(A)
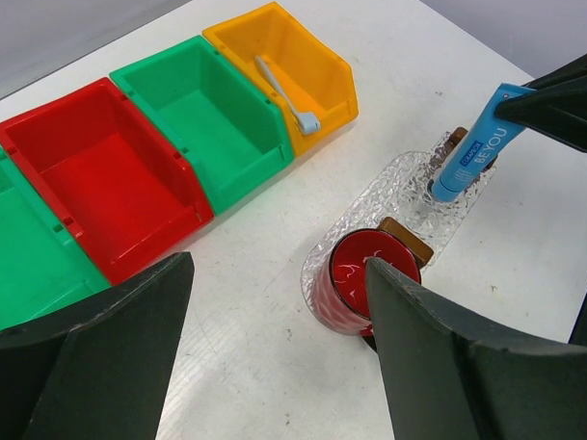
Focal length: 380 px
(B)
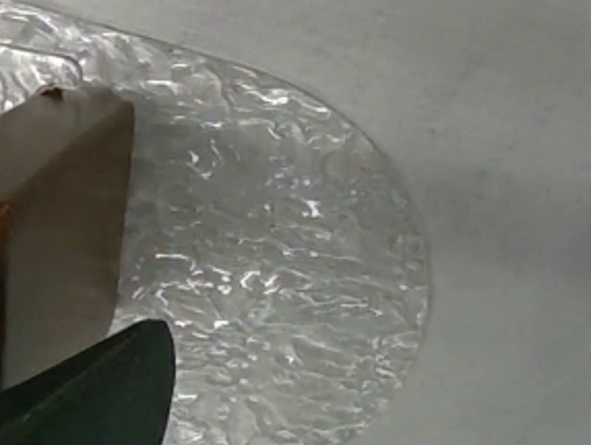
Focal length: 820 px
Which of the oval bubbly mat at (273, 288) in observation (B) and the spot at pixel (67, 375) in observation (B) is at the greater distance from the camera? The oval bubbly mat at (273, 288) in observation (B).
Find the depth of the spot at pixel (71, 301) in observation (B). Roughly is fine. 169 mm.
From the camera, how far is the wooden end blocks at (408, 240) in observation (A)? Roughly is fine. 372 mm.
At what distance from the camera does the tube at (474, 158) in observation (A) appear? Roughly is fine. 356 mm.
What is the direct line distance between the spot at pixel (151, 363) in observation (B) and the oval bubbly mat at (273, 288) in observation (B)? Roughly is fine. 75 mm.
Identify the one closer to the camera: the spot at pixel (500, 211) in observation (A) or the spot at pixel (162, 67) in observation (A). The spot at pixel (162, 67) in observation (A).
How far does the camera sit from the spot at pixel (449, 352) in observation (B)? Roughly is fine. 217 mm.
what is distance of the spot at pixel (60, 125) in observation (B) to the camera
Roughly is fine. 168 mm.
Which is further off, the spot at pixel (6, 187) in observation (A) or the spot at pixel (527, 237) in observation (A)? The spot at pixel (527, 237) in observation (A).
